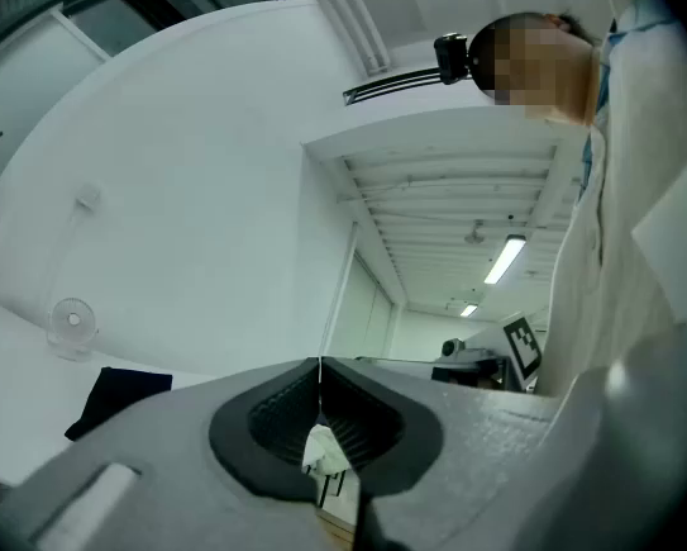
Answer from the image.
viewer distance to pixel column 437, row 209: 2.0 meters
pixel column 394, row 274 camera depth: 3.7 meters
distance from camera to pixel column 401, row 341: 4.9 meters
